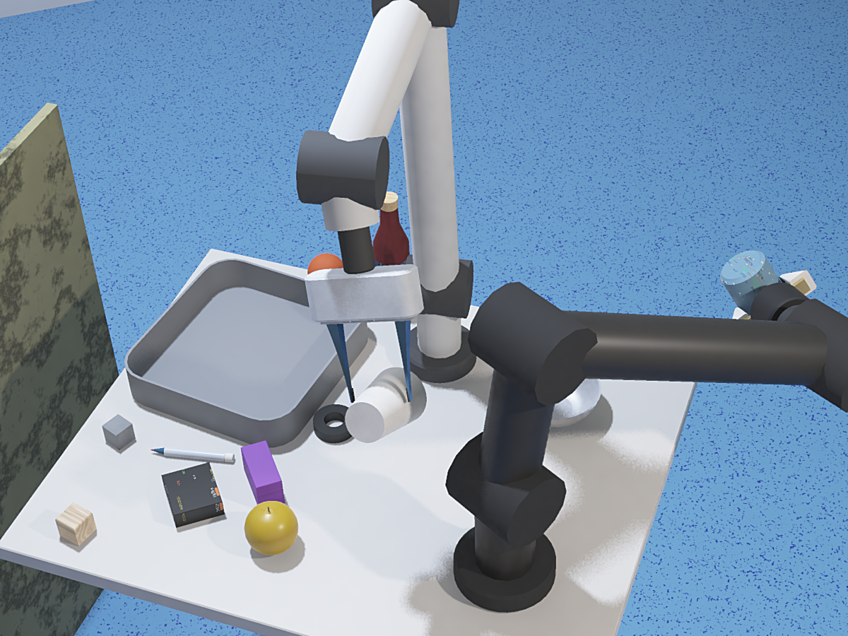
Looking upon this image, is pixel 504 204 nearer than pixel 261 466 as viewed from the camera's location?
No

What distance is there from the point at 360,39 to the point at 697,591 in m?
2.316

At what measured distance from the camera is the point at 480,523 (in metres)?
2.015

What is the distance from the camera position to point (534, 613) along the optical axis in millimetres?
2067

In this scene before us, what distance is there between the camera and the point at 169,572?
2138 mm

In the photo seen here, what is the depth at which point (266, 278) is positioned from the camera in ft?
8.367

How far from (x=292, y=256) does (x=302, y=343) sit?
1.509 meters

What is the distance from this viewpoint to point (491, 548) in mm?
2027

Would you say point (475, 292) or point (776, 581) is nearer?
point (776, 581)

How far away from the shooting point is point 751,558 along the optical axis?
318.1 cm

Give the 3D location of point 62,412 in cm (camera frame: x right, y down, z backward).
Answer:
(-68.2, 17.8, -283.7)

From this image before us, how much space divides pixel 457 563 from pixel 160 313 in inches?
74.77

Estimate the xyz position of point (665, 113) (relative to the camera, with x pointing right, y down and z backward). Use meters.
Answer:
(0.708, -0.600, -4.408)

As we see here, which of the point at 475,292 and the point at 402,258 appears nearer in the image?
the point at 402,258

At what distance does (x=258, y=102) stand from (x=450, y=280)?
235.6 cm

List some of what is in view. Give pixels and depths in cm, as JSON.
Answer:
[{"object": "block", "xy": [75, 523], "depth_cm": 215.9}]

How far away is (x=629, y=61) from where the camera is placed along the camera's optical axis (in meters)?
4.618

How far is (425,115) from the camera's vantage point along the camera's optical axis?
201.7cm
